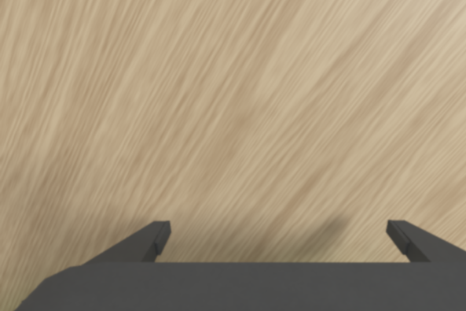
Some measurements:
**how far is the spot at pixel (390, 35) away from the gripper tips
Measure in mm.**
about 99 millimeters

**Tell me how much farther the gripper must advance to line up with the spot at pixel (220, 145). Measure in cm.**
about 2.5 centimeters

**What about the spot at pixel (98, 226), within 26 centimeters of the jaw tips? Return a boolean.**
true

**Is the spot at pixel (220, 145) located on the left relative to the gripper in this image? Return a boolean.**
true

